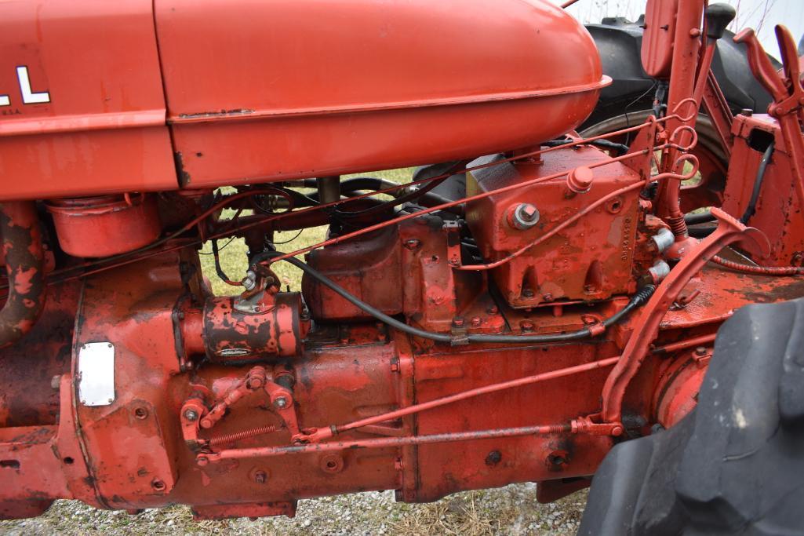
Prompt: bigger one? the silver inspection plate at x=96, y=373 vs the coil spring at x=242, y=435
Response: The coil spring.

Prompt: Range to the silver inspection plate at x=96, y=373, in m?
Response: I'd say 1.75 metres.

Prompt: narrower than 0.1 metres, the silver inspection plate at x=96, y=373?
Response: yep

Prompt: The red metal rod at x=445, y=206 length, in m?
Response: Estimated 0.69 metres.

